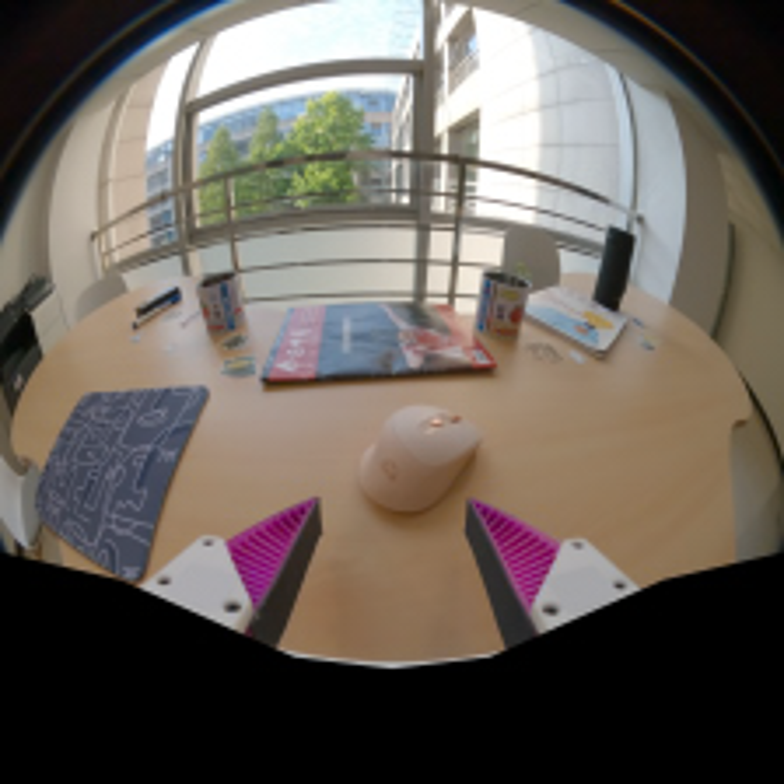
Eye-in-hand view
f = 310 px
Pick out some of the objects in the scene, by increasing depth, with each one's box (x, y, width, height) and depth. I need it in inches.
beige computer mouse: [360, 406, 120, 105]; 8.5 in
printed mug: [476, 270, 56, 66]; 15.5 in
printed mug: [196, 273, 49, 59]; 16.1 in
red and blue magazine: [262, 301, 235, 81]; 16.2 in
white booklet: [525, 287, 101, 70]; 20.3 in
black cylindrical speaker: [592, 228, 45, 84]; 21.7 in
white chair: [500, 224, 60, 66]; 49.1 in

